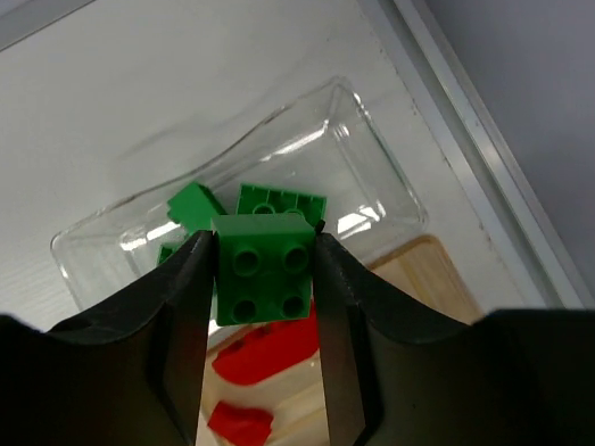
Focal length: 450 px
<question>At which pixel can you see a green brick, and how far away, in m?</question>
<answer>(x=264, y=270), 0.134 m</answer>
